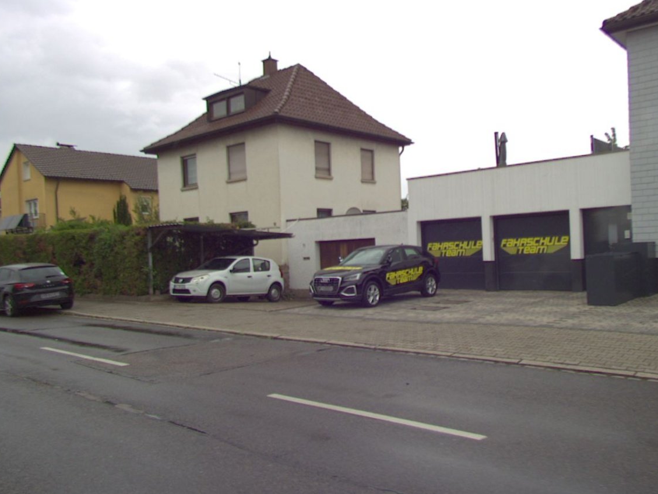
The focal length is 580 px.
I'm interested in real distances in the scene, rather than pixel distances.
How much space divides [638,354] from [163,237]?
14.6m

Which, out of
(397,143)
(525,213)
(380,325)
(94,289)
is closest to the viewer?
(380,325)

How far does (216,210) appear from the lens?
85.5 feet

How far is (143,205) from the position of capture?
35.6 metres

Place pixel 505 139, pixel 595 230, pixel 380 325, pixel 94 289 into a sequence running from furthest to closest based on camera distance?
pixel 94 289 → pixel 505 139 → pixel 595 230 → pixel 380 325

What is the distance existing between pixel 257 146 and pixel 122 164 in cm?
2691

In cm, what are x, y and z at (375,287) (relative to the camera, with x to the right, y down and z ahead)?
(116, 98, 1446)

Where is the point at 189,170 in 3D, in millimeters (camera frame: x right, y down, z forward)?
(-7092, -3782, 30272)

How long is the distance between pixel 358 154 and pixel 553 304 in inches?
595

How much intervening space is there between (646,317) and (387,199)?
18505 millimetres

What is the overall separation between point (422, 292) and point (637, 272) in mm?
5497

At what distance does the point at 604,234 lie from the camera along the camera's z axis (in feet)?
49.5

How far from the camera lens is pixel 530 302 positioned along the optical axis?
548 inches

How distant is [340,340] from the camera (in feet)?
34.3

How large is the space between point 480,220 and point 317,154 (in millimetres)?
9436

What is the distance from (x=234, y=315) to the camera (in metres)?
14.7

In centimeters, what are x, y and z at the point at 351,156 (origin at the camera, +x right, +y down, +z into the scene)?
(103, -396, 2632)

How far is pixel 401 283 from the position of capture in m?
15.3

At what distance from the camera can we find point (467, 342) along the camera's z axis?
363 inches

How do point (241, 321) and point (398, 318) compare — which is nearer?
point (398, 318)

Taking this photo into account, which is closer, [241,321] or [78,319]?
[241,321]

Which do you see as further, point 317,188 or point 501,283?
point 317,188

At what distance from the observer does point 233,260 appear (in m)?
19.1
